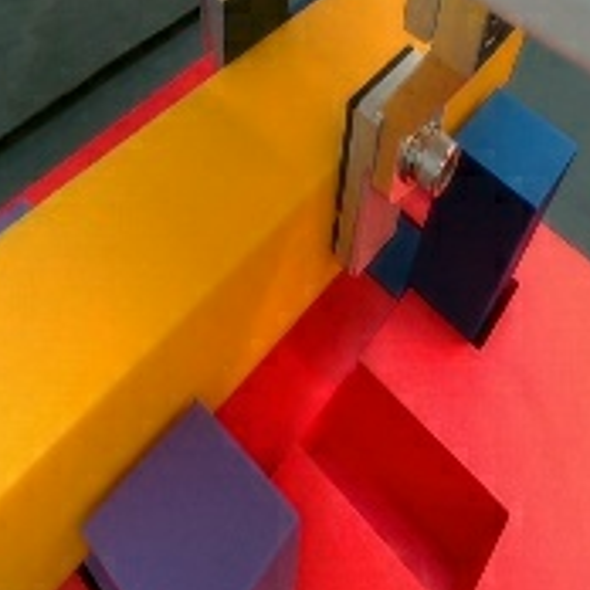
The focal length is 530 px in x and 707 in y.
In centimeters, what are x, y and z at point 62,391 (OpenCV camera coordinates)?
(-3.9, 1.2, 8.6)

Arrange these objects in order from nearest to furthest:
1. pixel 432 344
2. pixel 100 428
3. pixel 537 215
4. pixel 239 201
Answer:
pixel 100 428
pixel 239 201
pixel 537 215
pixel 432 344

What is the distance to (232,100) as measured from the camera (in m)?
0.126

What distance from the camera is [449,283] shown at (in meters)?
0.195

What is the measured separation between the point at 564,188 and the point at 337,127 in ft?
0.828

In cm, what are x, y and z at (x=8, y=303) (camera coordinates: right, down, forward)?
(-5.2, 0.1, 9.3)

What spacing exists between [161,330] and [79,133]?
24.7 centimetres

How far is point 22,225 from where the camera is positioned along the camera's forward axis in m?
0.101

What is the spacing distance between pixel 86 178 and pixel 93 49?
9.60 inches

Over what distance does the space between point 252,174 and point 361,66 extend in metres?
0.042

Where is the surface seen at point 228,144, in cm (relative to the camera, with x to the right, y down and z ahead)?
(-1.5, -2.6, 11.9)

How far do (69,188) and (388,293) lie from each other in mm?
142

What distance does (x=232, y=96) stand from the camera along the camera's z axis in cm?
12.6

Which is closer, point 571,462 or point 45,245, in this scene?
point 45,245

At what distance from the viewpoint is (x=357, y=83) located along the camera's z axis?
134 millimetres

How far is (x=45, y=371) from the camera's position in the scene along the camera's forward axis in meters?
0.088

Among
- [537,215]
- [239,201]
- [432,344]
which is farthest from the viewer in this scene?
[432,344]

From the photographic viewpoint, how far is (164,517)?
0.102 meters

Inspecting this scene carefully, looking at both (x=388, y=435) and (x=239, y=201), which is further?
(x=388, y=435)

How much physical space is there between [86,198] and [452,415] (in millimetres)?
134

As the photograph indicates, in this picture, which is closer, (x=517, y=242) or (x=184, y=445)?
(x=184, y=445)

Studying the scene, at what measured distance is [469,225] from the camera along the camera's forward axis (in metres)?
0.178

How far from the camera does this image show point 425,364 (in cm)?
19.4
